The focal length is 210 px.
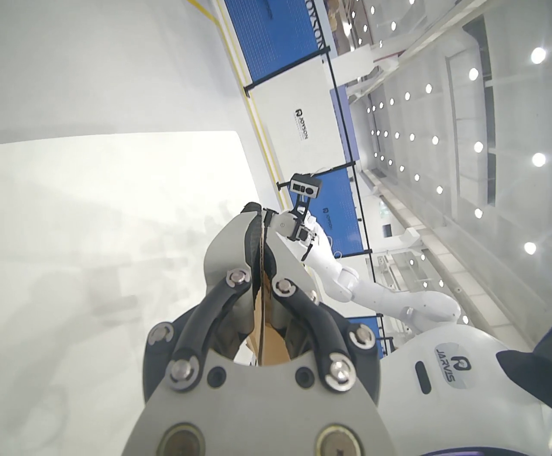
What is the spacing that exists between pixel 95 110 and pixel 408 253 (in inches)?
259.37

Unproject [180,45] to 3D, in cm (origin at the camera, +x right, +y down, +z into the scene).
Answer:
(-69.2, -153.8, 161.2)

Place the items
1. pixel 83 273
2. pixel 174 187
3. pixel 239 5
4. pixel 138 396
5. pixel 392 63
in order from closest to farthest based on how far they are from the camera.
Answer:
pixel 83 273, pixel 138 396, pixel 174 187, pixel 239 5, pixel 392 63

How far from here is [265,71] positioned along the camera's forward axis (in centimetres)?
271.3

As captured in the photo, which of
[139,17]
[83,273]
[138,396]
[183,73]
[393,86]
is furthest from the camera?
[393,86]

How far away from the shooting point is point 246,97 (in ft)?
9.464

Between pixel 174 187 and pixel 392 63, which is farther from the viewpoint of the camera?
pixel 392 63

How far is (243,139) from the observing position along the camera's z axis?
2.498 m

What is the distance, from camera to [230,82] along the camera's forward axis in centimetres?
246.6

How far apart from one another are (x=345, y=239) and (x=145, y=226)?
129.88 inches

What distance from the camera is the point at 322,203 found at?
3.136m

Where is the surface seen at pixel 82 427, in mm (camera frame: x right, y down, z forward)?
(-192, 207, 190)

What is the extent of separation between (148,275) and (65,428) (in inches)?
7.49

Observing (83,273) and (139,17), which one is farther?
(139,17)

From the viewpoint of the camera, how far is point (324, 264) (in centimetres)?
62.1

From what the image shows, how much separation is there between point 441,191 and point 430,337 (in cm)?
586.8

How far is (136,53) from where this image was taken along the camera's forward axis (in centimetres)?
115.9

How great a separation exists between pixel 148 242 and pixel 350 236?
10.803 feet

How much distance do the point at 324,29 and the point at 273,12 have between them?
68.2 cm

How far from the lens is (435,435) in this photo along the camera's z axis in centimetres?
32.6

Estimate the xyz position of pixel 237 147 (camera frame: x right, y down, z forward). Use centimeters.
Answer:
(-9.2, -29.7, 72.9)

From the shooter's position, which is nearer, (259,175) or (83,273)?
(83,273)

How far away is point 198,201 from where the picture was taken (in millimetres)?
470
